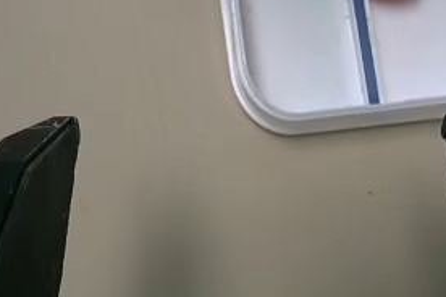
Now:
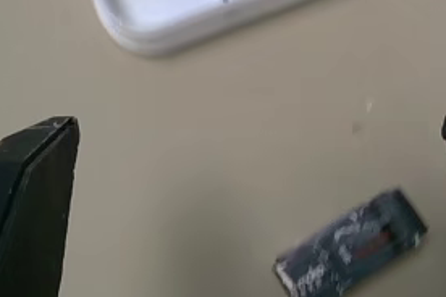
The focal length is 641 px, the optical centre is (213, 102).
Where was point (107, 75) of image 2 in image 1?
[223, 141]
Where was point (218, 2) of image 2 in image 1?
[362, 97]
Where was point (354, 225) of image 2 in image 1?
out of view
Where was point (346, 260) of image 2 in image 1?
out of view
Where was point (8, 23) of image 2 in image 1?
[133, 57]
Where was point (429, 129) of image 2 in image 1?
out of view
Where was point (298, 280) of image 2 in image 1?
out of view
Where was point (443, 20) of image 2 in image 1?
out of view
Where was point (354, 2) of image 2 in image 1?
out of view
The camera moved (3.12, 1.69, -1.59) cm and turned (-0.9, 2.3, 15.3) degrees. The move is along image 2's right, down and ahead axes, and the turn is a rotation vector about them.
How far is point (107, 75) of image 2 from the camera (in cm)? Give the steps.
Same point in image 1: (223, 141)
Lens distortion: small
With the camera's turn undone = (223, 141) rotated by (0.9, -2.3, -15.3) degrees = (206, 130)
Parallax in x = 206 - 107 = 99 px
Pixels from centre = 206 - 213 = -7 px
Depth = (focal length · move right - pixels from centre · move ahead) / parallax = (641 · 3.12 - (-7) · (-1.59)) / 99 = (1999.92 - 11.13) / 99 = 1988.79 / 99 = 20.1 cm
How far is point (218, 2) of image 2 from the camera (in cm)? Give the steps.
Same point in image 1: (362, 97)
Lens distortion: small
With the camera's turn undone = (362, 97) rotated by (0.9, -2.3, -15.3) degrees = (328, 52)
Parallax in x = 328 - 218 = 110 px
Pixels from centre = 328 - 213 = 115 px
Depth = (focal length · move right - pixels from centre · move ahead) / parallax = (641 · 3.12 - 115 · (-1.59)) / 110 = (1999.92 - (-182.85)) / 110 = 2182.77 / 110 = 19.8 cm
